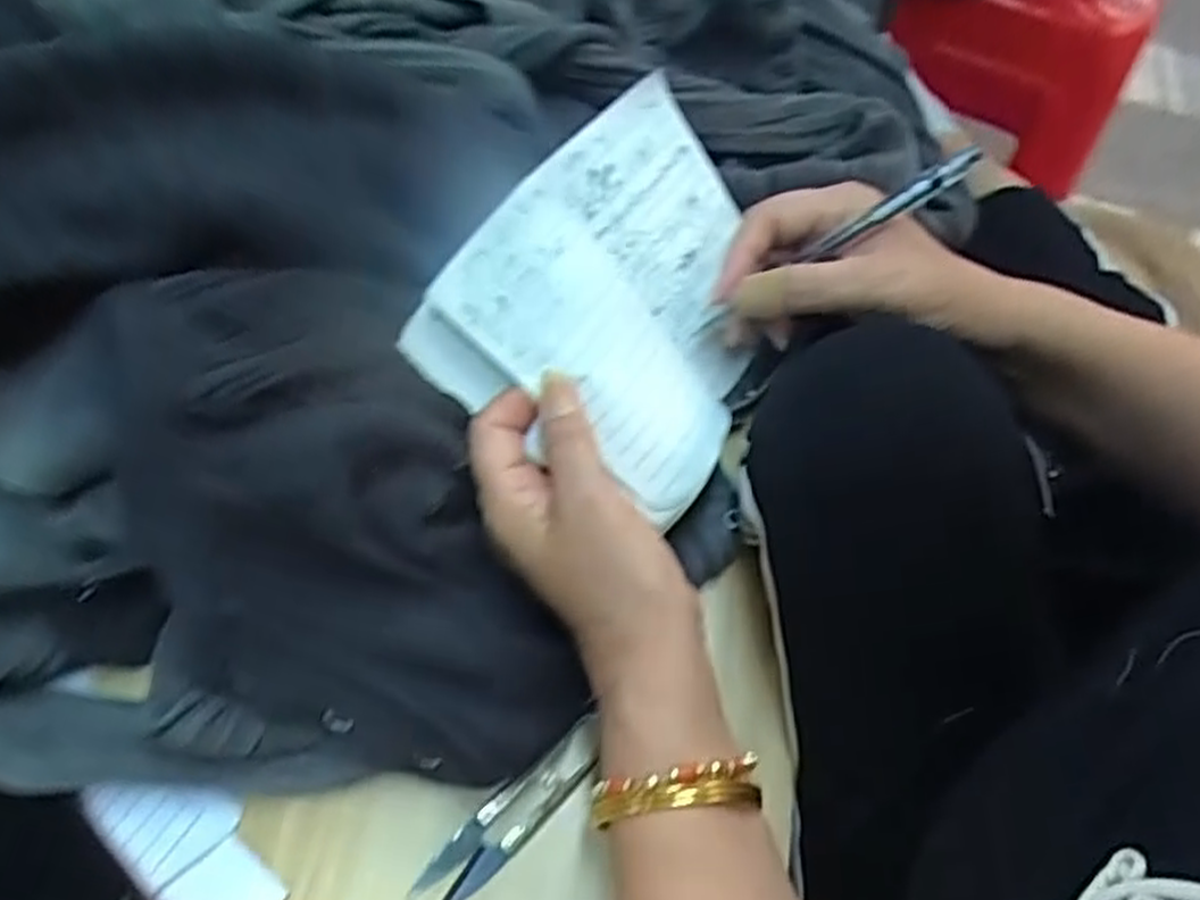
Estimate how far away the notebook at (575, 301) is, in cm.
39.8
